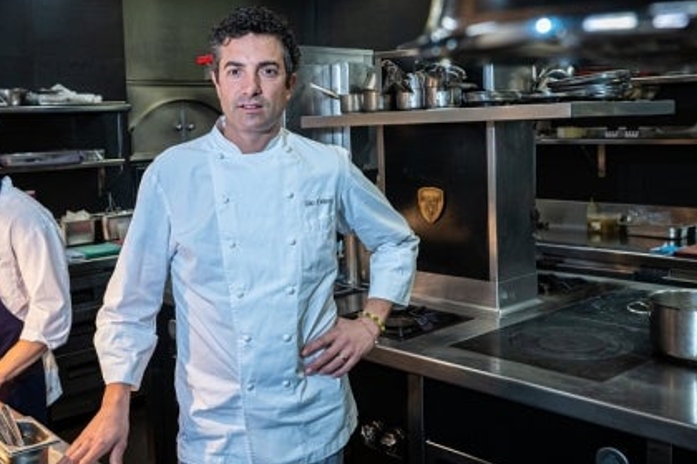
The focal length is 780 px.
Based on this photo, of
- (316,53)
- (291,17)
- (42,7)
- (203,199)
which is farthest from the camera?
(291,17)

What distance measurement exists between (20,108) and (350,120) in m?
2.85

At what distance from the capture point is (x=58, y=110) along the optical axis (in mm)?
5288

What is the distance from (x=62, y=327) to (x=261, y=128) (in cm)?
110

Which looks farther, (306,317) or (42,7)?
(42,7)

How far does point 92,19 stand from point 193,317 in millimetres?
4429

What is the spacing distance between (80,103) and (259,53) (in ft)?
12.8

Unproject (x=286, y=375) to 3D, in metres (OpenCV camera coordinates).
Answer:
(-0.16, 0.37, 2.05)

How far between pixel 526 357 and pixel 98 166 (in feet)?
13.5

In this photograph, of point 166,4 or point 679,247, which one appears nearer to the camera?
point 679,247

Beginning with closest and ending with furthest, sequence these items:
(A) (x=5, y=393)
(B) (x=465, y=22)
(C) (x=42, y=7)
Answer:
1. (B) (x=465, y=22)
2. (A) (x=5, y=393)
3. (C) (x=42, y=7)

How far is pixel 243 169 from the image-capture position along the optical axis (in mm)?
2090

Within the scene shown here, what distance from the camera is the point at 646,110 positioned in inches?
111

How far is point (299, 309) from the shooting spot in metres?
2.09

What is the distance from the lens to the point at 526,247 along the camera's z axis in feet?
10.4

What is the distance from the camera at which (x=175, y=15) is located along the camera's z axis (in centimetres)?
625

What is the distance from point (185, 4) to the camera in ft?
20.7

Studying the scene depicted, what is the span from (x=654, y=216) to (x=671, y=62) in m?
5.53

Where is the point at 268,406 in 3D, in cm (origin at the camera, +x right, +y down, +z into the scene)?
(-21, 45, 203)

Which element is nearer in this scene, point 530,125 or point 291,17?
point 530,125

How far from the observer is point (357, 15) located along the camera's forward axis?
6.88m

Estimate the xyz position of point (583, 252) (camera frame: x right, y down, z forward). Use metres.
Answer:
(1.54, 0.13, 5.35)

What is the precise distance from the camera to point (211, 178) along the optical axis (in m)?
2.08
